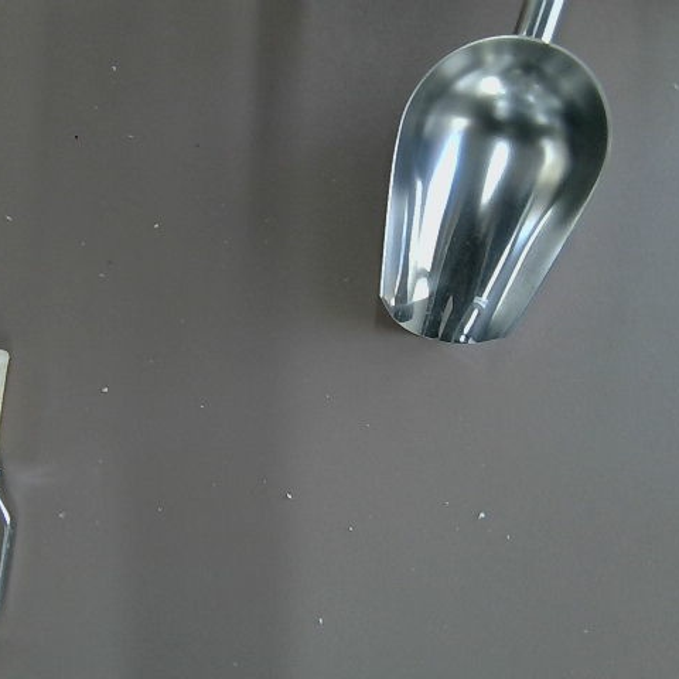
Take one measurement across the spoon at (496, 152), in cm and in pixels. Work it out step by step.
Actual size: about 14.5 cm
Endpoints: (408, 329), (551, 44)
Apparent size = sqrt((551 - 408)^2 + (329 - 44)^2) = 319 px
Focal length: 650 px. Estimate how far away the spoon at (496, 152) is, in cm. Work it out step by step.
Distance = focal length * actual size / apparent size = 650 * 14.5 / 319 = 29.5 cm
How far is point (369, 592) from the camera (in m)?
0.349
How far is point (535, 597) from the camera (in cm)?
34.1
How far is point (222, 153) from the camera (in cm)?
35.7
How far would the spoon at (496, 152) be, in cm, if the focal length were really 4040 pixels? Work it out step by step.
Distance = focal length * actual size / apparent size = 4040 * 14.5 / 319 = 183.6 cm
